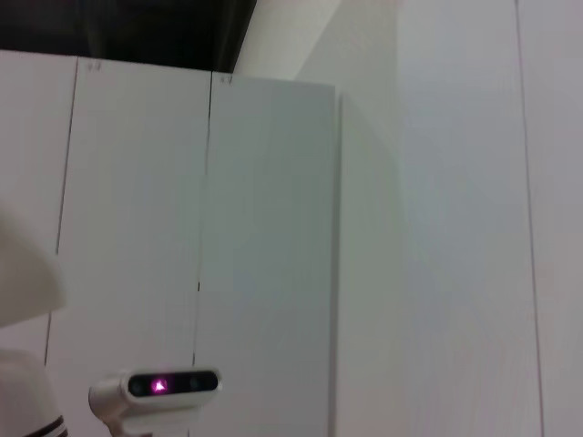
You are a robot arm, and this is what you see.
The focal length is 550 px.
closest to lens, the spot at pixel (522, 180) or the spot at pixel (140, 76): The spot at pixel (522, 180)
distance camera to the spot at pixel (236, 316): 1.34 meters
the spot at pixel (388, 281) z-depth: 1.08 meters
